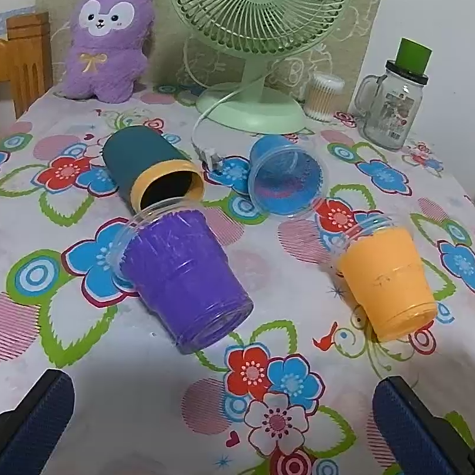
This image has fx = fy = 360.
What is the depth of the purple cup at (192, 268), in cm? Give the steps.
Real size ≈ 5.9 cm
Edges: (141, 297), (224, 251)
Size in the image = √((224 − 141)² + (297 − 251)²) = 95 px
Depth = focal length × real size / size in the image = 360 × 5.9 / 95 = 22.4 cm
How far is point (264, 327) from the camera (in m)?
0.259
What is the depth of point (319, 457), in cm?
19.5
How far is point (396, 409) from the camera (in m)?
0.092
